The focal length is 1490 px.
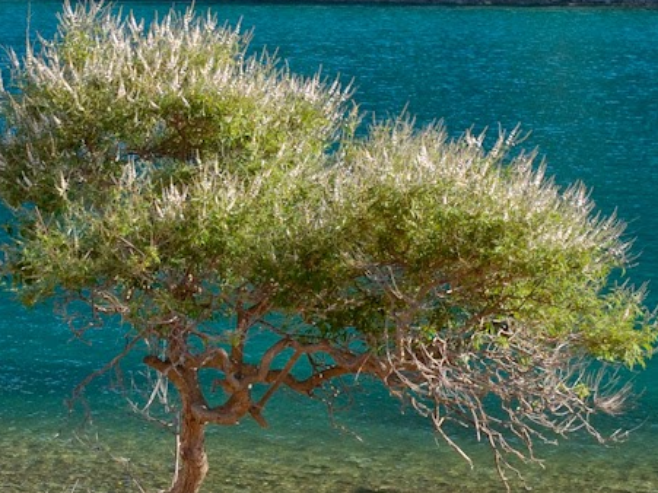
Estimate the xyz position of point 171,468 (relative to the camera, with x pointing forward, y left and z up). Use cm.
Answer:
(2364, 251, -356)

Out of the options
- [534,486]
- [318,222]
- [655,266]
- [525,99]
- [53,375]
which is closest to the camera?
[318,222]

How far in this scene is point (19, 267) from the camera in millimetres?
15898

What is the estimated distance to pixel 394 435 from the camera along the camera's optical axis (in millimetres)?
25316

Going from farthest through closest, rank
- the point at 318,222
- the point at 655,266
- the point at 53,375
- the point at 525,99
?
1. the point at 525,99
2. the point at 655,266
3. the point at 53,375
4. the point at 318,222

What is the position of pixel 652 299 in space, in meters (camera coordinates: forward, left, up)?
(36.21, -7.70, -1.28)

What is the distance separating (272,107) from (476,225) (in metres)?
3.09

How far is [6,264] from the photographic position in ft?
52.9

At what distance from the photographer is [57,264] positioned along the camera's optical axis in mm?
15212

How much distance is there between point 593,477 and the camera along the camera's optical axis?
2376cm

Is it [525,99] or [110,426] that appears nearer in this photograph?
[110,426]

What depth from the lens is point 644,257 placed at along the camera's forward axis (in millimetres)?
40164

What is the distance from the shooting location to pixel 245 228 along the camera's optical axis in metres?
15.1

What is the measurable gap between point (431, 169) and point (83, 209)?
3.84m

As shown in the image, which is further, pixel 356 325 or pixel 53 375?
pixel 53 375

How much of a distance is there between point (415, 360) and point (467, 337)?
49.6 inches

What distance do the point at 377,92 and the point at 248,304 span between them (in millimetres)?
50020

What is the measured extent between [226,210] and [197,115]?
60.6 inches

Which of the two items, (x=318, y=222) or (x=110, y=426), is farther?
(x=110, y=426)

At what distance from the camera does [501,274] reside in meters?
15.1

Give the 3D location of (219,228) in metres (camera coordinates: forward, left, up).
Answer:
(15.07, 1.11, 0.19)

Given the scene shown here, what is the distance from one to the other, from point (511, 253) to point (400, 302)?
133 centimetres

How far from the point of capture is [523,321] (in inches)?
606
